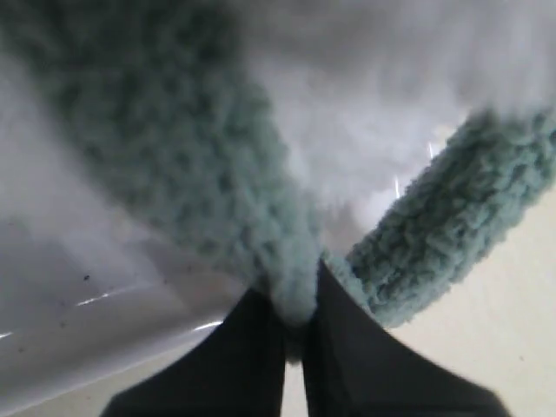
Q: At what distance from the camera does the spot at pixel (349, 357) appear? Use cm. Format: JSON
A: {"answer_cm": 6.8}
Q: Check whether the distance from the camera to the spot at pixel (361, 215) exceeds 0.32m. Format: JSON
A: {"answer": false}
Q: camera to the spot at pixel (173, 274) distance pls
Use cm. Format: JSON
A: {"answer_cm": 14.4}
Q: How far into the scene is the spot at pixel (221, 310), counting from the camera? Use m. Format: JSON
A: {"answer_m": 0.152}
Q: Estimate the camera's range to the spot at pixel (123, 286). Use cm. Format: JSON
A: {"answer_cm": 13.7}
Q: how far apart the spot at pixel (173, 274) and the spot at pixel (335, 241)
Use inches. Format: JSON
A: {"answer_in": 2.7}
